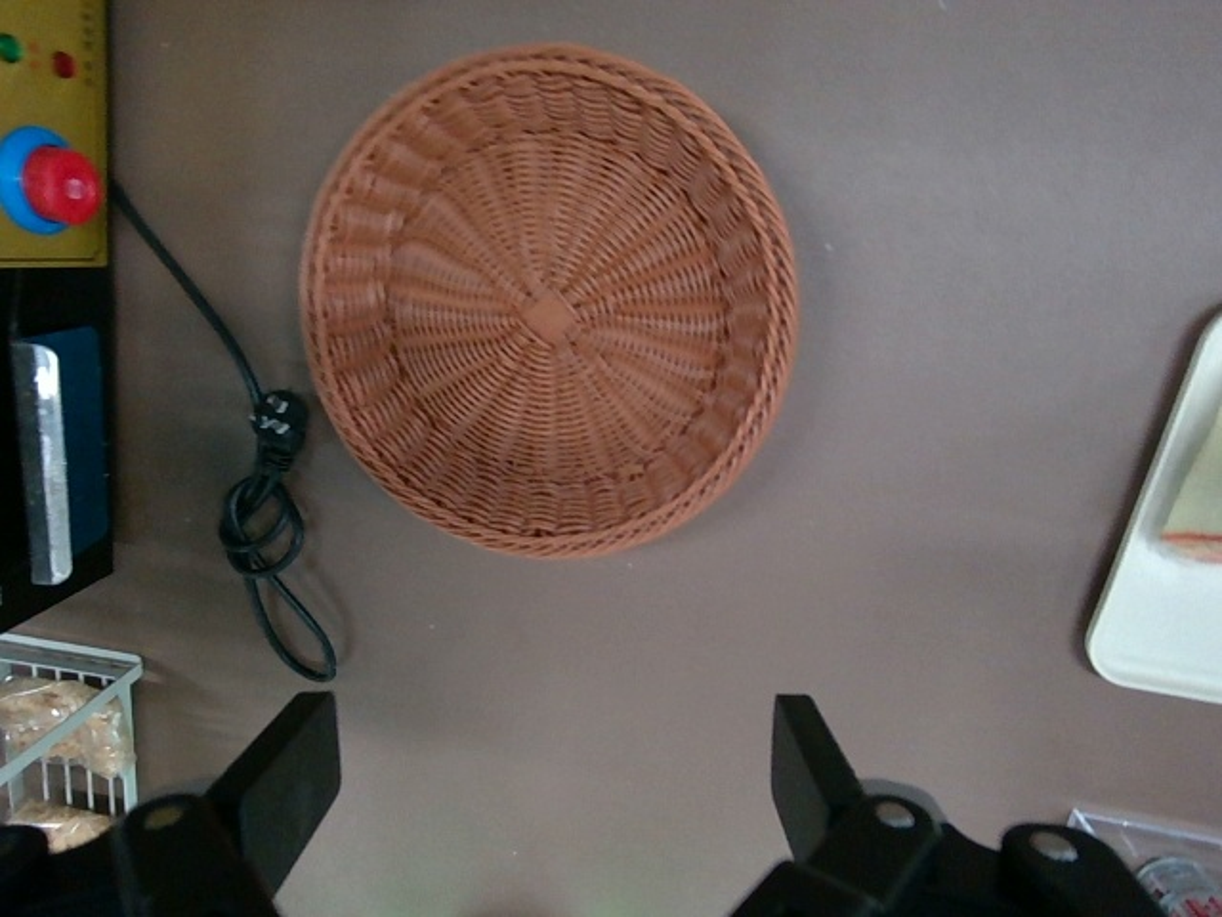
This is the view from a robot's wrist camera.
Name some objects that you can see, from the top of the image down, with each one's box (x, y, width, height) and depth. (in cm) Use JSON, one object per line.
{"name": "yellow control box", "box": [0, 0, 107, 269], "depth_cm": 42.1}
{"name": "brown wicker basket", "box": [302, 46, 496, 510], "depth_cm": 46.7}
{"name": "black power cable", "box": [111, 181, 227, 501], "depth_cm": 54.5}
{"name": "white rectangular tray", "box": [1086, 317, 136, 386], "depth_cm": 50.0}
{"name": "white plastic basket", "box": [0, 634, 143, 186], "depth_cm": 57.2}
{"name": "plastic-wrapped bread", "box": [0, 676, 136, 102], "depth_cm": 56.6}
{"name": "plastic-wrapped bread", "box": [10, 800, 103, 54], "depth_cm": 60.0}
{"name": "clear plastic container", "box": [1067, 808, 155, 77], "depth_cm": 54.8}

